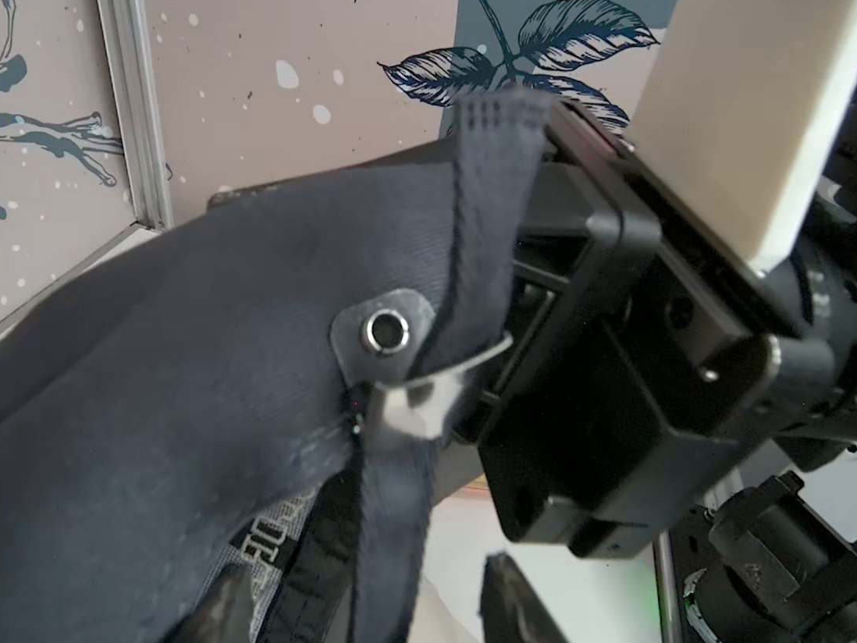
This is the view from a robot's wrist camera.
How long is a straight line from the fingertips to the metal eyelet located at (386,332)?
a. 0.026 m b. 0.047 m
b. 0.047 m
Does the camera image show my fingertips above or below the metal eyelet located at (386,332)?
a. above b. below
b. below
